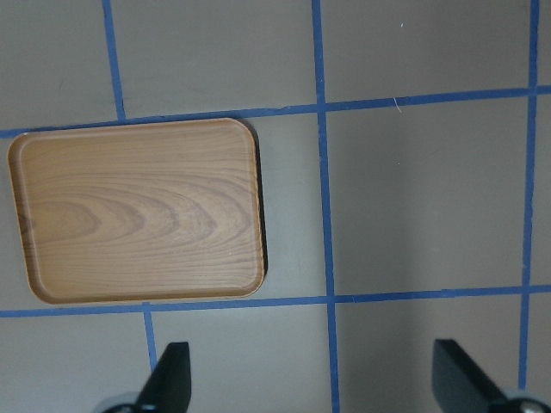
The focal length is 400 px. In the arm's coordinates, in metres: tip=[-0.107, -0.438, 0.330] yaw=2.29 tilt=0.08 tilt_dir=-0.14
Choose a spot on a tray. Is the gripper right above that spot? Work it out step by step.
Tray: at (136, 211)
Going straight down, the gripper lands at: (304, 211)
Gap right in the picture ~ -0.210 m
Gap up in the picture ~ 0.000 m
Picture right, in the arm's axes = (cos(yaw), sin(yaw)) = (cos(2.29), sin(2.29)) = (-0.659, 0.752)
Picture up, in the arm's axes = (-sin(yaw), cos(yaw)) = (-0.752, -0.659)
Move = gap right * picture right + gap up * picture up = -0.210 * (-0.659, 0.752) + 0.000 * (-0.752, -0.659) = (0.138, -0.158) m
Target = tip + move = (-0.107, -0.438) + (0.138, -0.158) = (0.031, -0.596) m
Distance to move = sqrt(0.138**2 + (-0.158)**2) = 0.210 m
Lined up (within 0.02 m)? 0.210 >= 0.02, so no
